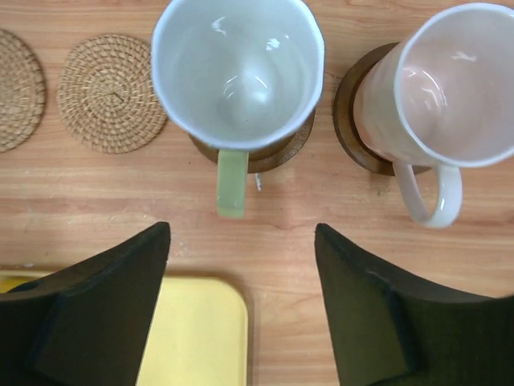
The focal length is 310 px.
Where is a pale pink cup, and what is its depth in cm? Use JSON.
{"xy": [449, 89], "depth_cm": 24.3}
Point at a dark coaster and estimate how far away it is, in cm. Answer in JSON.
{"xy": [281, 153], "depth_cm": 26.0}
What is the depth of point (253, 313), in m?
0.280
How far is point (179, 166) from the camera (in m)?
0.271
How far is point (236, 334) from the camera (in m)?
0.278
